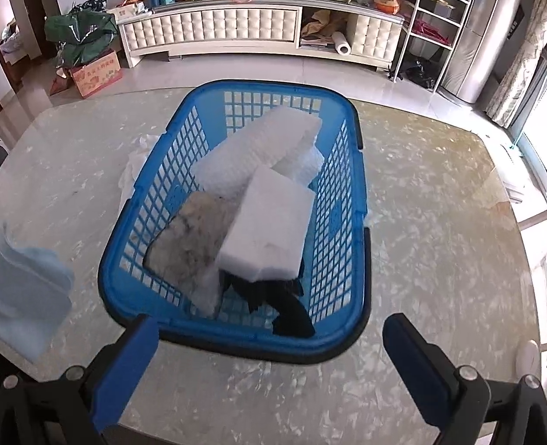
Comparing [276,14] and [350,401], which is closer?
[350,401]

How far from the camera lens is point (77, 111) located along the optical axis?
19.52 inches

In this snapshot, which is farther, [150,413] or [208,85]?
[208,85]

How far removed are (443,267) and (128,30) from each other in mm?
1816

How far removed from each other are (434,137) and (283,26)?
1.198 meters

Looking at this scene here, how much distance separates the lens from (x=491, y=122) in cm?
127.2

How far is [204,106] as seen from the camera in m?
0.311

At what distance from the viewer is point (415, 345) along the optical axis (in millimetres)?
79

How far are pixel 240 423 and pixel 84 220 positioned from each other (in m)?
0.359

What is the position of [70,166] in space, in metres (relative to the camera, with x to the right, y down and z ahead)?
(-0.388, -0.115, 0.402)

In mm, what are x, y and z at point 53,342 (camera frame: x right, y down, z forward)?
(-302, 159, 248)

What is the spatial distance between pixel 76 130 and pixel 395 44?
1588mm

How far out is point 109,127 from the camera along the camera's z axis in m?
0.452

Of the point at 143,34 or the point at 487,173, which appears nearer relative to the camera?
the point at 487,173

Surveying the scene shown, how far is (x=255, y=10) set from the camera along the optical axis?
3.657 feet

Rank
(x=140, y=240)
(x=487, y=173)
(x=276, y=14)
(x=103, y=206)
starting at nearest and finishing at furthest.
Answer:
(x=140, y=240)
(x=103, y=206)
(x=487, y=173)
(x=276, y=14)

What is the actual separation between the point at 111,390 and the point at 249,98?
33.8cm

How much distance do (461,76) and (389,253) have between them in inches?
63.03

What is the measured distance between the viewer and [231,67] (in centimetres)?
129.7

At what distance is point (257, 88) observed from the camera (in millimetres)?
306

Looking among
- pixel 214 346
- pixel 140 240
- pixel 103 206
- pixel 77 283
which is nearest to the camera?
pixel 214 346

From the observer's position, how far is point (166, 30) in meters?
1.175

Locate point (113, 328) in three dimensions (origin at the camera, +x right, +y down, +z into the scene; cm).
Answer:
(-19.7, 12.7, 27.0)
